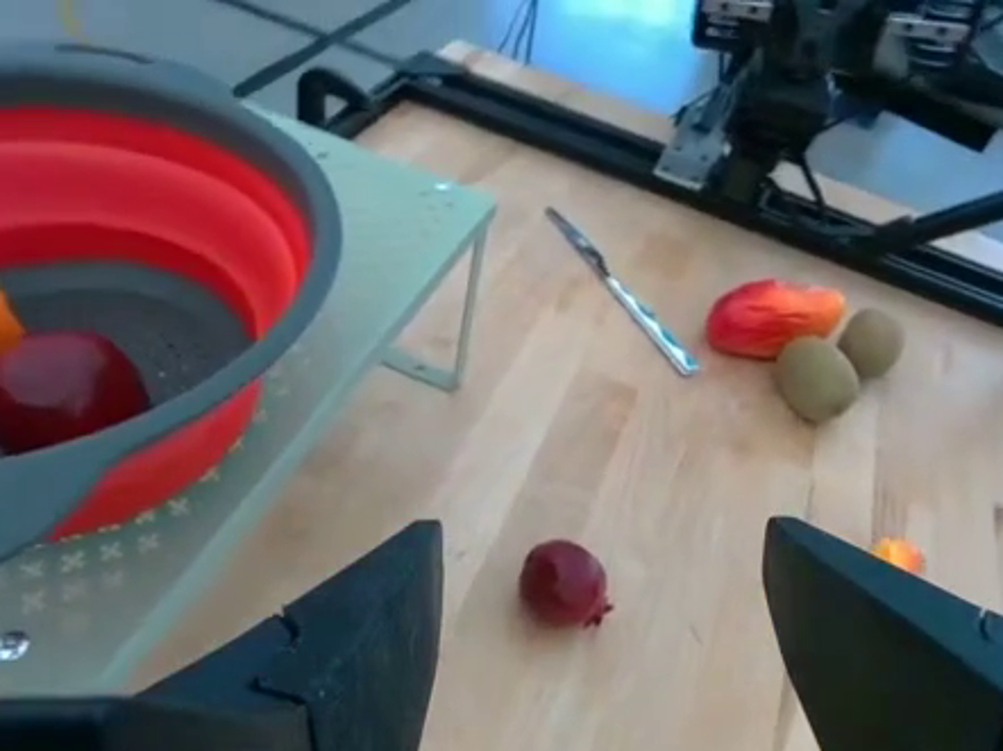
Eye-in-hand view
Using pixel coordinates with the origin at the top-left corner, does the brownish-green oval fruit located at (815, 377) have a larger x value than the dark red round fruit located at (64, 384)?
Yes
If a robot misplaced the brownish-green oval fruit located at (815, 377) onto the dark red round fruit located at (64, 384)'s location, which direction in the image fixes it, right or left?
Right
